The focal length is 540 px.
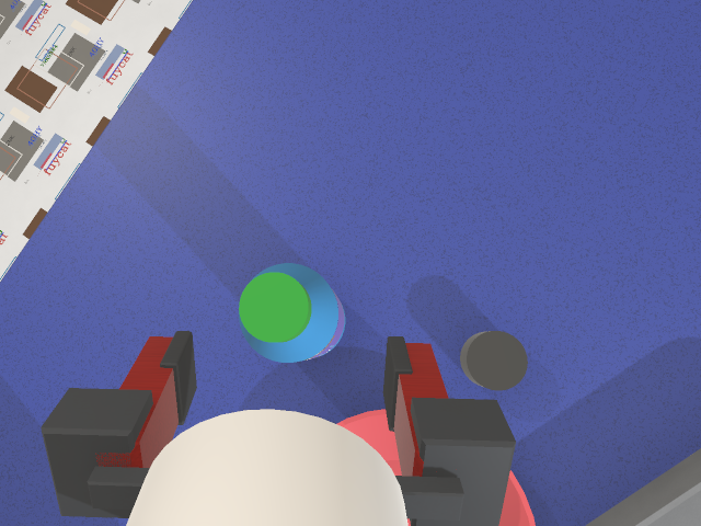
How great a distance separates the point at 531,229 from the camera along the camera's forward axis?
35.8 cm

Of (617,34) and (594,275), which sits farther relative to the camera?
(617,34)

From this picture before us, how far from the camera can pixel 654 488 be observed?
0.325 metres

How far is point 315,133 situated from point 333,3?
0.097m

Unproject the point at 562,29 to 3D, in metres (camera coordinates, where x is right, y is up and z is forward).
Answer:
(0.142, 0.158, 0.377)

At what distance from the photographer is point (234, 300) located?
0.358m

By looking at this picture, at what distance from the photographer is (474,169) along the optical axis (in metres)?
0.365

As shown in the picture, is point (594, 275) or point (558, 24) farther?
point (558, 24)

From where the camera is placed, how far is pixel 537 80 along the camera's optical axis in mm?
373

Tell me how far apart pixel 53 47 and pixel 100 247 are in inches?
37.65

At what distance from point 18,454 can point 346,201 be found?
0.279 meters

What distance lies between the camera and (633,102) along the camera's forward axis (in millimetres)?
368

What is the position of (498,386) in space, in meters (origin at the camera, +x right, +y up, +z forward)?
(0.085, -0.071, 0.321)

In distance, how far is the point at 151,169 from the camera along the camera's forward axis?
0.374 metres

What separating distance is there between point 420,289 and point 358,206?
6.8cm

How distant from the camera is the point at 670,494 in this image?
0.309 m
